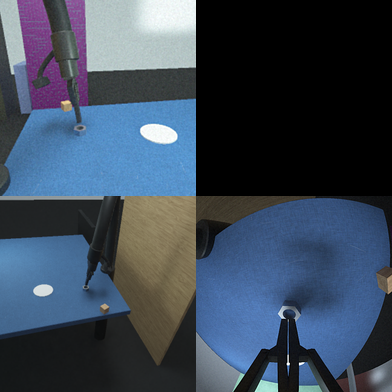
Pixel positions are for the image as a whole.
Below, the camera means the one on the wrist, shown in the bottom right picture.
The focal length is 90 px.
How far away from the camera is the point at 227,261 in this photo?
5.12 inches

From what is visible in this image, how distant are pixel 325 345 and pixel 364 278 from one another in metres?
0.179

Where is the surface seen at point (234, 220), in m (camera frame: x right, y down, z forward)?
(-0.472, -0.607, 0.472)

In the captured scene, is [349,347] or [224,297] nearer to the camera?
[224,297]

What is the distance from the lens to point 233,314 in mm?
187

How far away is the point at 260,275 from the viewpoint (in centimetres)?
13.8

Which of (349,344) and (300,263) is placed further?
(349,344)

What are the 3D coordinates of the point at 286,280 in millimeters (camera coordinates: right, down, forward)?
(-11, -20, 137)

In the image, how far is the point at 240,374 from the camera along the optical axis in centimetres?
62.3

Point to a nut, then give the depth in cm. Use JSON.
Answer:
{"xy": [289, 306], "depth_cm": 13.7}

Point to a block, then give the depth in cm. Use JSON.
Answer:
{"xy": [387, 279], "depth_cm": 8.7}

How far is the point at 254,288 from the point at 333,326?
168mm

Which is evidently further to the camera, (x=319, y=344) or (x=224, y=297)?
(x=319, y=344)

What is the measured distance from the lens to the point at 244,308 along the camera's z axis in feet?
0.565

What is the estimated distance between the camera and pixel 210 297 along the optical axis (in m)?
0.174

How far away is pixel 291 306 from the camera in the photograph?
0.137m

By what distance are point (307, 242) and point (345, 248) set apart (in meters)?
0.056

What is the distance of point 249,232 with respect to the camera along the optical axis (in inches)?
4.23

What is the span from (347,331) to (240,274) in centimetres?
24.4
